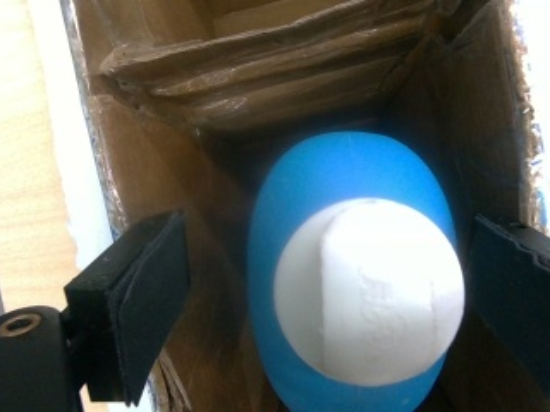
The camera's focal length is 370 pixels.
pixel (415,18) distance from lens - 11 centimetres.
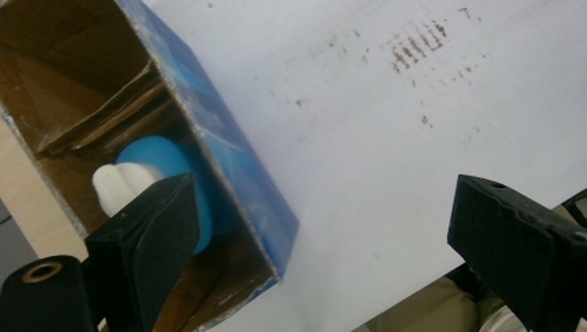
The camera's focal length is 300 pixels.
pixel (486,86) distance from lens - 34 centimetres.
